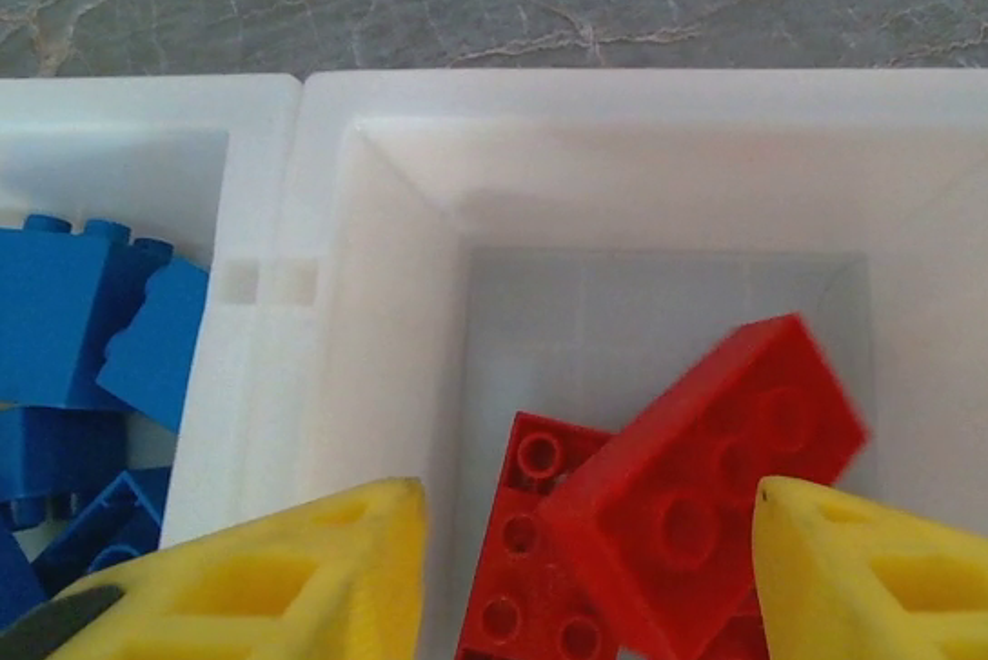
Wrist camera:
Input: If the blue brick at pixel 69,288 and the red lego at pixel 647,524 were packed in a box in reverse order from how the photo shows them, which side would the red lego at pixel 647,524 be on, right or left?
Output: left
Input: From the camera's view, which side of the blue brick at pixel 69,288 should you push, right or left, to slide it away from the red lego at pixel 647,524?
Output: right
